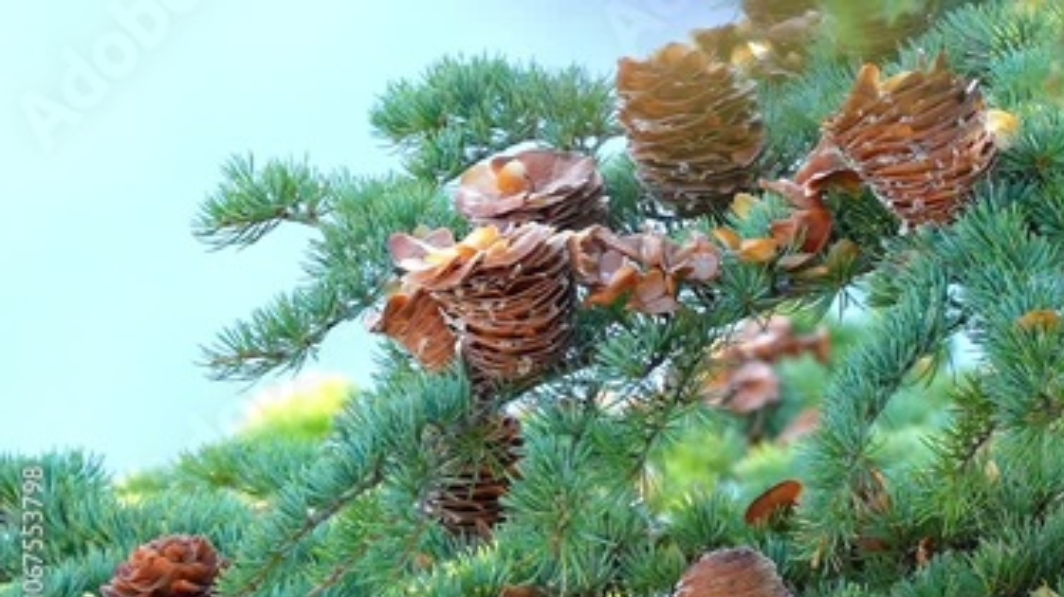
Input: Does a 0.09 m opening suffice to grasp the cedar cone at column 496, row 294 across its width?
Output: Yes.
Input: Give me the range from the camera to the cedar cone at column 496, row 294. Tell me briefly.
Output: 1.032 m.
